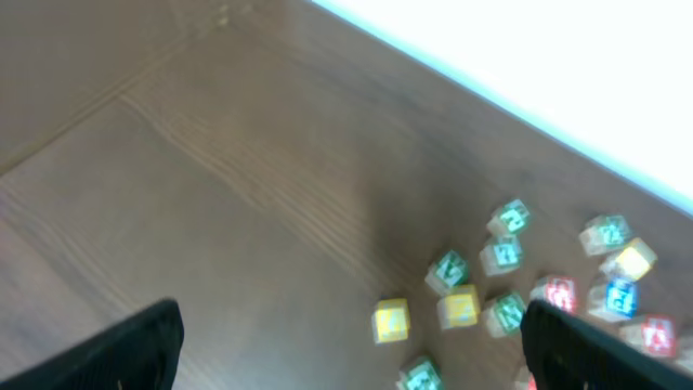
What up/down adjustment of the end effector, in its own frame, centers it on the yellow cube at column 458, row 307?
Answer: Down: 7.7 in
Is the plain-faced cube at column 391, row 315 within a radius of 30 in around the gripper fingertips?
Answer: Yes
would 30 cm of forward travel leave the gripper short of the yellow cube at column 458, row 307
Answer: No
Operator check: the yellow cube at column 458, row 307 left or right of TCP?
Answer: Right
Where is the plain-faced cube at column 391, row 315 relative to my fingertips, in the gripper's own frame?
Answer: Right: 1.7 in / down: 7.7 in / forward: 7.8 in
